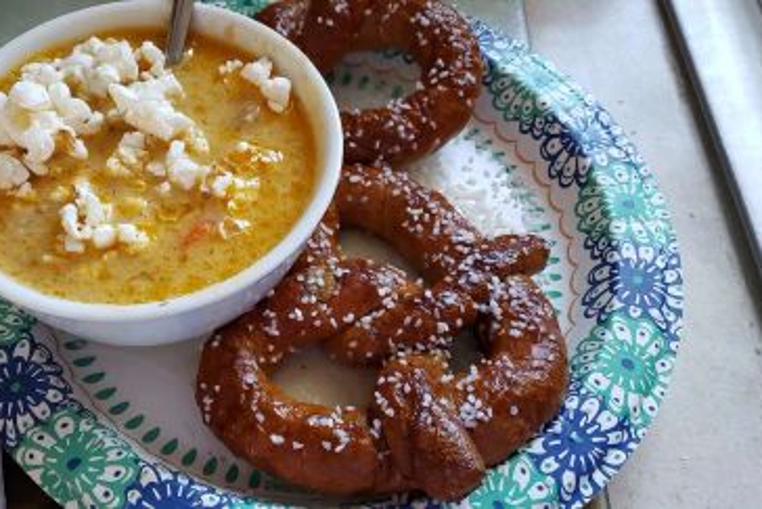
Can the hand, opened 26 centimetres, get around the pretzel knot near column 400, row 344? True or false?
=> true
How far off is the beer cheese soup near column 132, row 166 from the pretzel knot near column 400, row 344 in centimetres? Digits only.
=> 10.6
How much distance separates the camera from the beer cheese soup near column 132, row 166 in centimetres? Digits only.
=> 49.3
